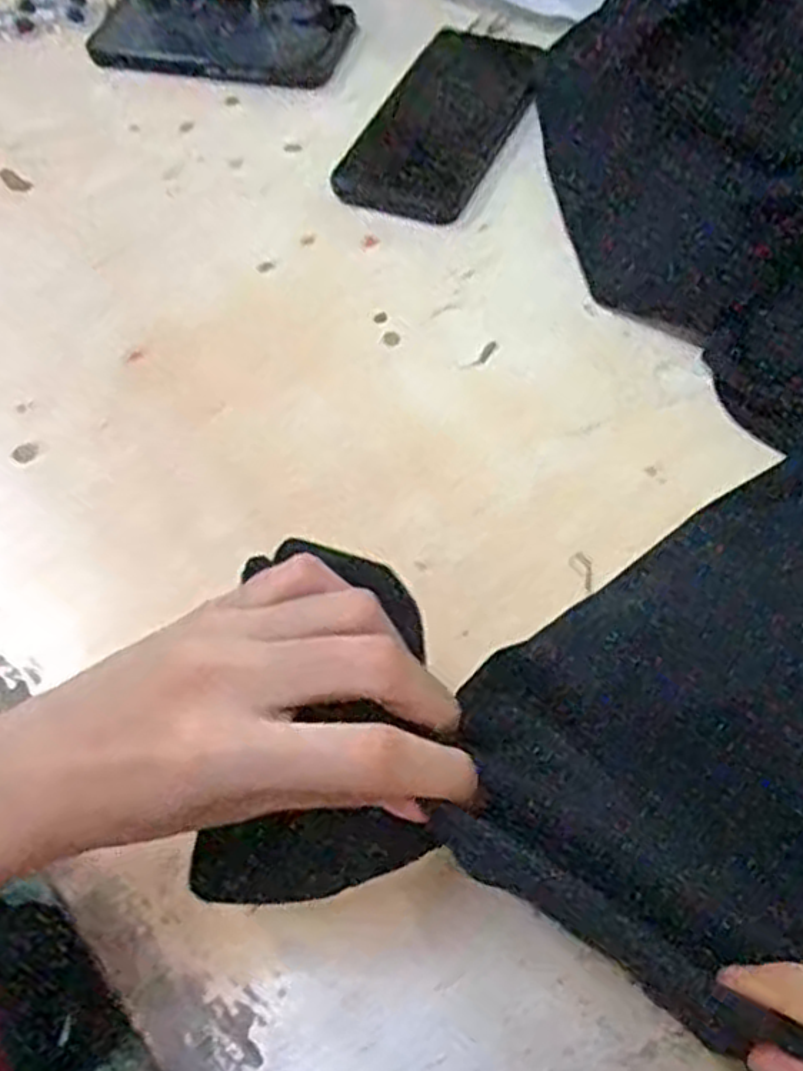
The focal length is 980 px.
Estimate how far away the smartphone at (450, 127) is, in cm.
59.4
